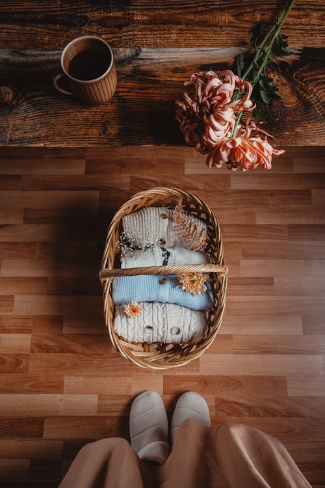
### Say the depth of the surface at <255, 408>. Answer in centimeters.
137.7cm

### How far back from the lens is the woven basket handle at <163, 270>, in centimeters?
105.1cm

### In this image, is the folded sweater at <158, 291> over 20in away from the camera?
Yes

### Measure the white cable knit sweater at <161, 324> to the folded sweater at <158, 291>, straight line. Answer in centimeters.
7.3cm

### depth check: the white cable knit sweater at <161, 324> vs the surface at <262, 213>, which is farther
The surface at <262, 213>

